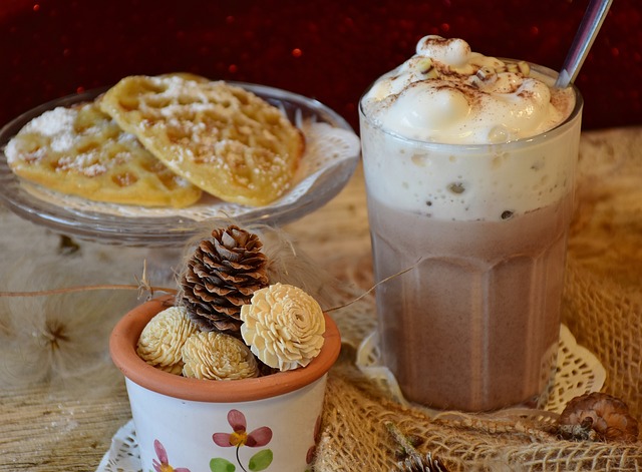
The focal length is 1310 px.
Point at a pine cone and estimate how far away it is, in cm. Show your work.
Location: (223, 279)
Opposite edges: (202, 330), (244, 229)
Span in pixels = √((244 − 202)² + (330 − 229)²) = 109 px
Physical span ≈ 4.4 cm
Depth = focal length × physical span / span in pixels = 1310 × 4.4 / 109 = 52.9 cm
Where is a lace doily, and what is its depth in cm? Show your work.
Location: (212, 207)
Opposite edges: (34, 195), (359, 150)
Span in pixels = √((359 − 34)² + (195 − 150)²) = 328 px
Physical span ≈ 16.6 cm
Depth = focal length × physical span / span in pixels = 1310 × 16.6 / 328 = 66.3 cm
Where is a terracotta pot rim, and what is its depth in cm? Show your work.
Location: (210, 388)
Opposite edges: (111, 354), (322, 376)
Span in pixels = √((322 − 111)² + (376 − 354)²) = 212 px
Physical span ≈ 8.2 cm
Depth = focal length × physical span / span in pixels = 1310 × 8.2 / 212 = 50.7 cm
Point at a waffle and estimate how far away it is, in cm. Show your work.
Location: (211, 134)
Opposite edges: (108, 90), (293, 172)
Span in pixels = √((293 − 108)² + (172 − 90)²) = 202 px
Physical span ≈ 10.0 cm
Depth = focal length × physical span / span in pixels = 1310 × 10.0 / 202 = 64.9 cm
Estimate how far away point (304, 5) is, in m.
0.843
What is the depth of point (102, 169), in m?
0.637
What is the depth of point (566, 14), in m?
0.847
